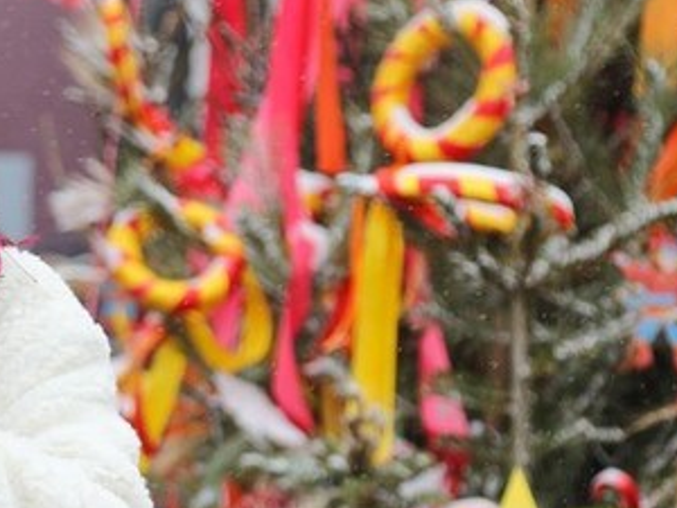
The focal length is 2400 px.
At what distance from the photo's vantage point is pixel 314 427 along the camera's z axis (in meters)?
4.88

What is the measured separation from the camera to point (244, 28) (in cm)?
553

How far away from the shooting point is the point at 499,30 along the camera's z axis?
449 cm

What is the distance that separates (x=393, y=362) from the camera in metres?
4.61

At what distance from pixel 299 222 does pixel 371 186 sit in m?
0.32

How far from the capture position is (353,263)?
4.65 meters

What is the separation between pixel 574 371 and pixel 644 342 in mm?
223

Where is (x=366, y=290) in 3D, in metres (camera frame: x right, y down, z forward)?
(0.05, 0.07, 4.58)

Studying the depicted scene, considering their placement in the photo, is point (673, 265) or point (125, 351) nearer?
point (673, 265)

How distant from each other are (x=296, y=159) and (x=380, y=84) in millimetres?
339

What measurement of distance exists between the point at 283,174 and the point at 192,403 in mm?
595

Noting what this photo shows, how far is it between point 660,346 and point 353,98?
109 cm

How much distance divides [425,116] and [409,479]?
3.13ft

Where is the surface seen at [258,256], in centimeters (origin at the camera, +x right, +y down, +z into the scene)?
(-17, 0, 504)

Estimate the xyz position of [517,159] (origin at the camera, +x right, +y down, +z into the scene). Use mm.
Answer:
(326, -173, 4439)

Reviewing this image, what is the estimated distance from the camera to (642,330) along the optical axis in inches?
170

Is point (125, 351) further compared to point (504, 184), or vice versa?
point (125, 351)

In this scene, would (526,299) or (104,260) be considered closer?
(526,299)

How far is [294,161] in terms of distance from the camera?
4873 millimetres

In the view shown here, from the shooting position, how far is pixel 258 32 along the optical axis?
5.83 meters

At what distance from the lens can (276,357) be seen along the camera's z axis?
16.4 ft
